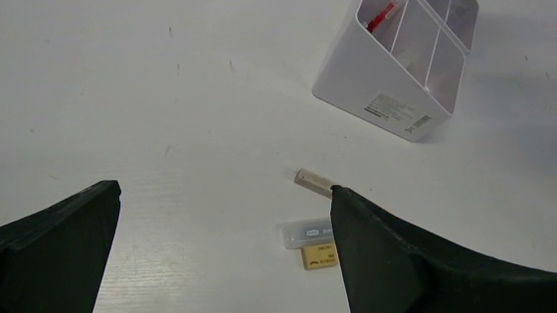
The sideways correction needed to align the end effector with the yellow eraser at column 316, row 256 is 0.08 metres to the right.
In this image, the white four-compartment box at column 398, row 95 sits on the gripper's right.
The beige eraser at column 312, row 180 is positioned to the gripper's right.
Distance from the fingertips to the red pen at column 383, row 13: 0.36 metres.
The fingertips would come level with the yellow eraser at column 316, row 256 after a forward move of 0.08 metres.
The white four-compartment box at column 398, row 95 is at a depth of 0.41 metres.
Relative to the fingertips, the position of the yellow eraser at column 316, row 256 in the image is lower.
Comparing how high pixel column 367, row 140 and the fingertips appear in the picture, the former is higher.
